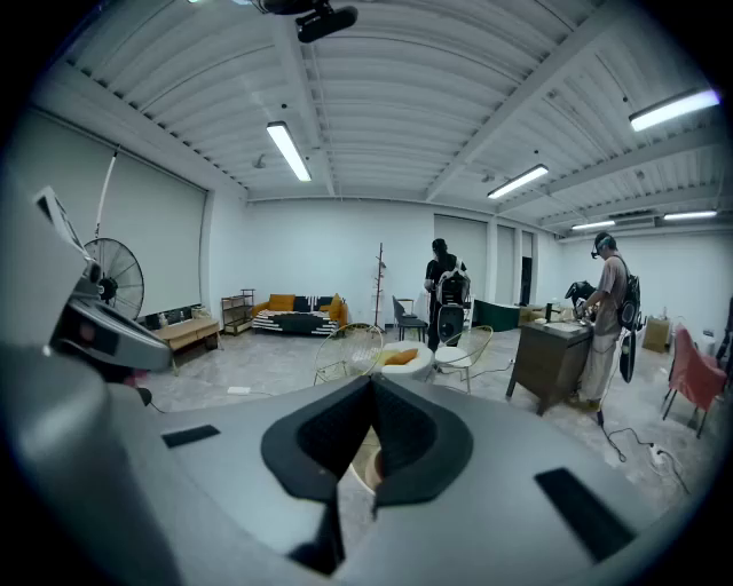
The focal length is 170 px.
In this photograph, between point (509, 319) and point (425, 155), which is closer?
point (425, 155)

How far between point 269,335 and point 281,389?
1628 mm

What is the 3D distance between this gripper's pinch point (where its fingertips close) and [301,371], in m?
2.09

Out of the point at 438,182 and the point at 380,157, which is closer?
the point at 380,157

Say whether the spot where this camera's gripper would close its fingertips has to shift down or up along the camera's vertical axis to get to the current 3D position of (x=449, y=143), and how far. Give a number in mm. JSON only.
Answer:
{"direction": "up", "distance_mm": 1971}

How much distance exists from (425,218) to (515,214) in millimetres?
2516

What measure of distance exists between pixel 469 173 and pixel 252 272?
4483 millimetres

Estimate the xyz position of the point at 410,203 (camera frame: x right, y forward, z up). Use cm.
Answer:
(84.4, 341.0, 186.4)

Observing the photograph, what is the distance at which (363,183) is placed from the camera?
118.88 inches

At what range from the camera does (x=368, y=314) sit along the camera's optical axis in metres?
3.50

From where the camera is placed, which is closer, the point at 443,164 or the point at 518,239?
the point at 443,164

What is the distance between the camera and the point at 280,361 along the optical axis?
6.596ft

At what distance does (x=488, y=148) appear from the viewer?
1647mm

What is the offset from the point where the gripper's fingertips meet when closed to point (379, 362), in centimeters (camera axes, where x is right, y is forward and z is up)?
(10.3, 169.4, -72.2)

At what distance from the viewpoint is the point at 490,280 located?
145.40 inches

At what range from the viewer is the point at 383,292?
3.27 metres

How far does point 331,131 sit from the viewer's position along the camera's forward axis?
1.64 metres

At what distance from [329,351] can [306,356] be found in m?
0.34

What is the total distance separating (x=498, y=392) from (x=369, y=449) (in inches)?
55.67

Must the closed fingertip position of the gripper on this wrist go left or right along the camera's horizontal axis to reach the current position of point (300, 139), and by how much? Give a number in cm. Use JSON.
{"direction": "left", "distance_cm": 89.6}

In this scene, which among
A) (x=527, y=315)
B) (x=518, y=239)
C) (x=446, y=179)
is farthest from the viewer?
(x=518, y=239)

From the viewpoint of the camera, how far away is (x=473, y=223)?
3.67 m

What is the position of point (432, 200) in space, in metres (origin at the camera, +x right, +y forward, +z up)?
(1.276, 3.261, 1.870)

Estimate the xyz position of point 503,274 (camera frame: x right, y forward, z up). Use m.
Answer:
(3.422, 3.845, 0.433)

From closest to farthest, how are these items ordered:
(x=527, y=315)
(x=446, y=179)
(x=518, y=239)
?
(x=446, y=179)
(x=527, y=315)
(x=518, y=239)

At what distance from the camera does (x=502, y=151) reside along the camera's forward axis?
1.62 metres

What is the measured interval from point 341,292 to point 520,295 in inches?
185.37
